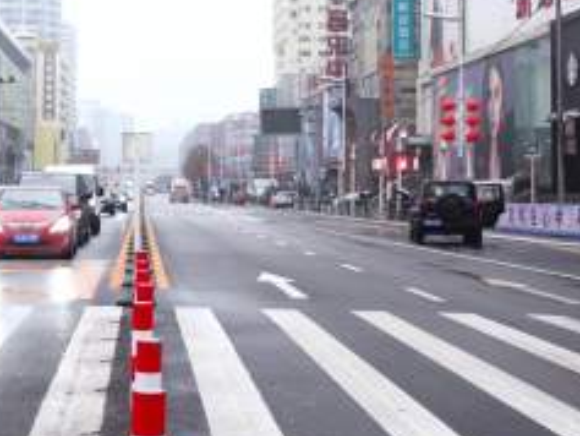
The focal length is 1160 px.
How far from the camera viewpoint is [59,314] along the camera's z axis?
13.0m

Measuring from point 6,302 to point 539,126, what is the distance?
42029mm

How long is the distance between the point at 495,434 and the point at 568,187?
43.1 m

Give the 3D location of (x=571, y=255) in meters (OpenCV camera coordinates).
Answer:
(6.75, 0.86, 30.11)

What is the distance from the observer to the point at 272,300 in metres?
15.3

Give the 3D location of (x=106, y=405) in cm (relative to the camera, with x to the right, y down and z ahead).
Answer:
(-123, 125, 778)

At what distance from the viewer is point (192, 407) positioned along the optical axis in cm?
784

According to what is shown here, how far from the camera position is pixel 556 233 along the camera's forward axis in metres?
38.6

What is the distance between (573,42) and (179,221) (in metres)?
17.7

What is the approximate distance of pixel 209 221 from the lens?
1961 inches

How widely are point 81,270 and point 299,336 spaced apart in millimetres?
9013

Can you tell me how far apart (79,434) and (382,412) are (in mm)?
2150

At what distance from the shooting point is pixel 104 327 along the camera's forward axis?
11963mm

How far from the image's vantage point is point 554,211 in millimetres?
39069

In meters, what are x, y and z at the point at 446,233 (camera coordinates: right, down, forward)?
(4.28, 0.40, 33.87)

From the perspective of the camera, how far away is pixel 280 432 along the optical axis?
23.8 feet

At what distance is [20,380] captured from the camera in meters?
8.65
